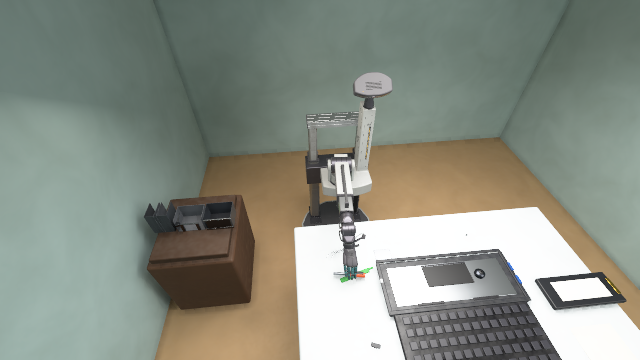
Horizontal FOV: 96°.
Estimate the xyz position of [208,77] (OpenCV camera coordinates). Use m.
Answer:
(-1.126, -1.035, 2.924)

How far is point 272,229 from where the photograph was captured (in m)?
2.824

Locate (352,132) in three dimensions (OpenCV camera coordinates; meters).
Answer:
(0.401, -0.587, 3.576)

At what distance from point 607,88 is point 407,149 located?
6.093 feet

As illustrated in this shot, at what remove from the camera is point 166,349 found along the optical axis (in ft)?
6.825

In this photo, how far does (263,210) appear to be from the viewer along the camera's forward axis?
2996mm

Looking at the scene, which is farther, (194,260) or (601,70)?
(601,70)

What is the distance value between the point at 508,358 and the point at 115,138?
7.990 feet

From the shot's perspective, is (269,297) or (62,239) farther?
(269,297)

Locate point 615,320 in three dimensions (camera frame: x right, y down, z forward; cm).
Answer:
(150.5, 71.6, 147.5)

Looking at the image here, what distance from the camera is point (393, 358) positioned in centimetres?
136.2

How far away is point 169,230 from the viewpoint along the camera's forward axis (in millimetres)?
1951

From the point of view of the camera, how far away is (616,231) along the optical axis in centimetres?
250.3

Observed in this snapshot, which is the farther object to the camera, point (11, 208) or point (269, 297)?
point (269, 297)

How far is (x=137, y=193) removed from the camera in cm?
198.2

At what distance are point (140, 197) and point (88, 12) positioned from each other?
1.134m

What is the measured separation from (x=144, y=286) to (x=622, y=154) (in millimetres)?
3861

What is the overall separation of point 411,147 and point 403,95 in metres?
0.732

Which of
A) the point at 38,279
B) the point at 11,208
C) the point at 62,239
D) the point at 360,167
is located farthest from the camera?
the point at 360,167

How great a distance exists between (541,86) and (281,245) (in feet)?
10.635

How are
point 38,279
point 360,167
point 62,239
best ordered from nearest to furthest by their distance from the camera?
point 38,279 < point 62,239 < point 360,167

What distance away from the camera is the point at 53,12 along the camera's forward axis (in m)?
1.389

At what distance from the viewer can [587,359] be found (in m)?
1.353
